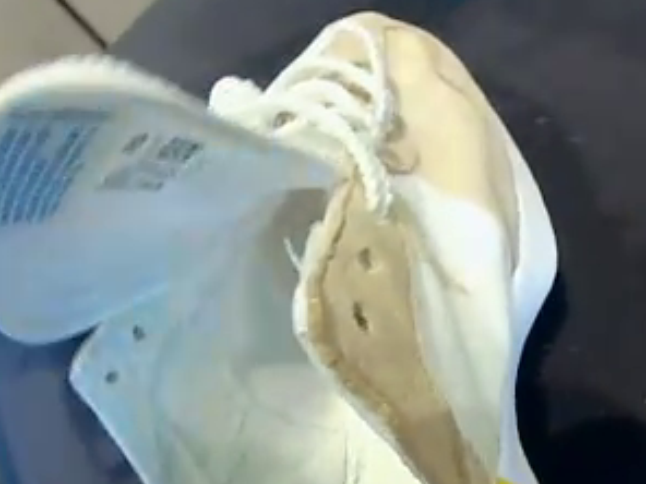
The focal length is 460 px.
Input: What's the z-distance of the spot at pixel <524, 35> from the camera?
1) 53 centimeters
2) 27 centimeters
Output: 2
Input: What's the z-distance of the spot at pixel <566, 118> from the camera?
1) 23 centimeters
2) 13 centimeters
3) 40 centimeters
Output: 1
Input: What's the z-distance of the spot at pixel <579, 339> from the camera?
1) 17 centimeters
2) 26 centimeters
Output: 1
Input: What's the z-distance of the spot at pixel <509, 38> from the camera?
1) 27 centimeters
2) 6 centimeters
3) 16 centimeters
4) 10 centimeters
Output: 1
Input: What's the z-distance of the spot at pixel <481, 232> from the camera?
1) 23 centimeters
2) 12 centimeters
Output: 2
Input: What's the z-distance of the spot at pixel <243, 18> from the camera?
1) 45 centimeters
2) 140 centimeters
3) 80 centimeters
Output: 1
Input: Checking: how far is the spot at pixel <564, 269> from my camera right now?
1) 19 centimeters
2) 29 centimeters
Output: 1
